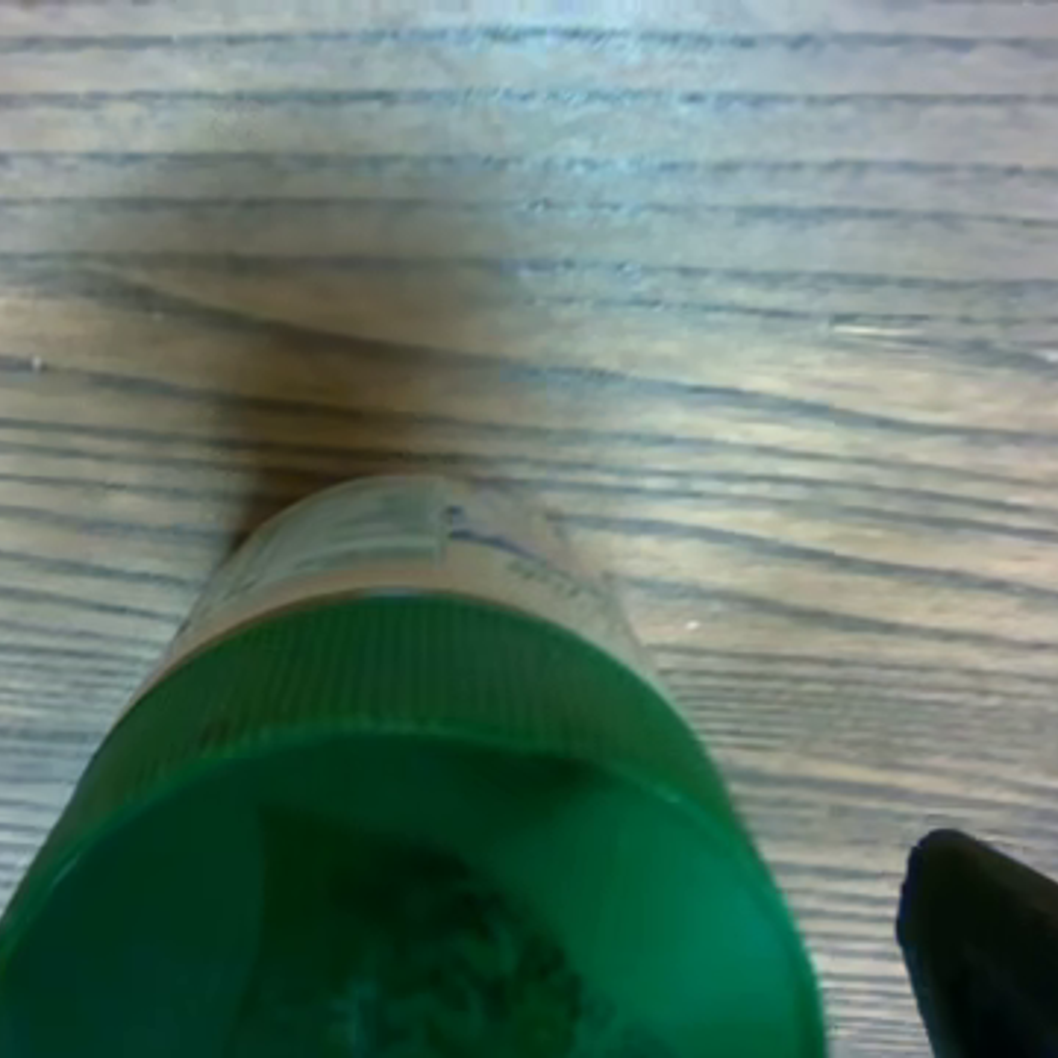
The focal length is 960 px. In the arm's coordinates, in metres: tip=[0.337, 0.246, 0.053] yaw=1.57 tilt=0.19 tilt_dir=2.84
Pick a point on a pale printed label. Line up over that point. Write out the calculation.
Pale printed label: pixel (324, 545)
Spot straight below the gripper: (429, 654)
Gap right in the image ~ -0.014 m
Gap up in the image ~ 0.028 m
Image right, in the arm's axes = (cos(yaw), sin(yaw)) = (cos(1.57), sin(1.57)) = (0.001, 1.000)
Image up, in the arm's axes = (-sin(yaw), cos(yaw)) = (-1.000, 0.001)
Move = gap right * image right + gap up * image up = -0.014 * (0.001, 1.000) + 0.028 * (-1.000, 0.001) = (-0.028, -0.014) m
Goal = tip + move = (0.337, 0.246) + (-0.028, -0.014) = (0.309, 0.232) m
Length of the move = sqrt((-0.028)**2 + (-0.014)**2) = 0.031 m
Lined up before moving (within 0.02 m)? 0.031 >= 0.02, so no
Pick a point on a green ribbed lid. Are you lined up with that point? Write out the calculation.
Green ribbed lid: pixel (395, 853)
Spot straight below the gripper: (429, 654)
Gap right in the image ~ -0.005 m
Gap up in the image ~ 0.017 m (measured parallel to the ground, though from here the point appears below the landing spot)
Image right, in the arm's axes = (cos(yaw), sin(yaw)) = (cos(1.57), sin(1.57)) = (0.001, 1.000)
Image up, in the arm's axes = (-sin(yaw), cos(yaw)) = (-1.000, 0.001)
Move = gap right * image right + gap up * image up = -0.005 * (0.001, 1.000) + 0.017 * (-1.000, 0.001) = (-0.017, -0.005) m
Goal = tip + move = (0.337, 0.246) + (-0.017, -0.005) = (0.320, 0.241) m
Length of the move = sqrt((-0.017)**2 + (-0.005)**2) = 0.018 m
Lined up (within 0.02 m)? 0.018 < 0.02, so yes
